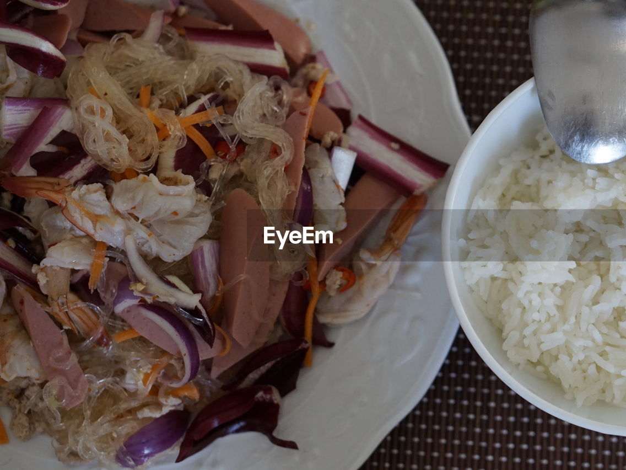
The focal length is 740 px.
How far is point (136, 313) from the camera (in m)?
0.24
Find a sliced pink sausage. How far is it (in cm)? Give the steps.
Pixel: (244, 267)
Endpoints: (241, 189), (246, 347)
Span in pixels = sqrt((246 - 241)**2 + (347 - 189)**2) = 158 px
Physical span ~ 5.3 cm
Distance from the camera = focal length * physical span / span in pixels = 740 * 5.3 / 158 = 24.8 cm
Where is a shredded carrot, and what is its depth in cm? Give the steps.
Pixel: (311, 307)
Endpoints: (307, 366), (314, 257)
Span in pixels = sqrt((314 - 307)**2 + (366 - 257)**2) = 109 px
Physical span ~ 3.8 cm
Distance from the camera = focal length * physical span / span in pixels = 740 * 3.8 / 109 = 25.8 cm
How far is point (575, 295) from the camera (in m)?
0.23
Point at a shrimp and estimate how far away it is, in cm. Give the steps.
Pixel: (371, 270)
Endpoints: (330, 324), (425, 195)
Span in pixels = sqrt((425 - 330)**2 + (324 - 195)**2) = 160 px
Physical span ~ 5.6 cm
Distance from the camera = focal length * physical span / span in pixels = 740 * 5.6 / 160 = 25.9 cm
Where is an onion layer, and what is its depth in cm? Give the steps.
Pixel: (153, 439)
Endpoints: (118, 463), (188, 414)
Span in pixels = sqrt((188 - 118)**2 + (463 - 414)**2) = 85 px
Physical span ~ 2.9 cm
Distance from the camera = focal length * physical span / span in pixels = 740 * 2.9 / 85 = 25.2 cm
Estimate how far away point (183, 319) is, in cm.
24.2
